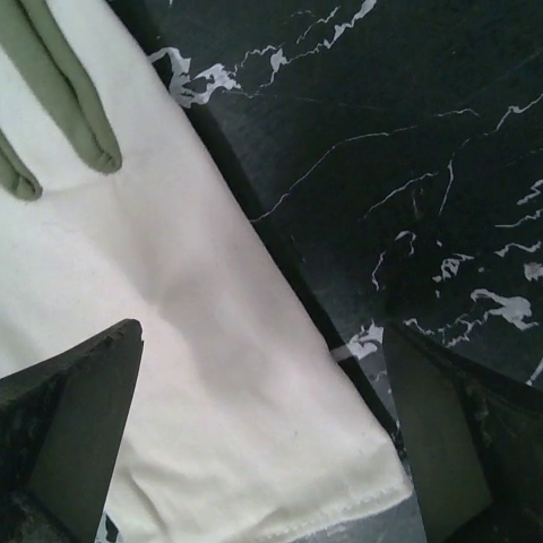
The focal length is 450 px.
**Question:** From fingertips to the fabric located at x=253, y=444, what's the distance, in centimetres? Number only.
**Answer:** 5.8

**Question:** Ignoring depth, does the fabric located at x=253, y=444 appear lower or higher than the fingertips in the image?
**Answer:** lower

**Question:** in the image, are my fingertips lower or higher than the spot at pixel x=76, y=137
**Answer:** lower

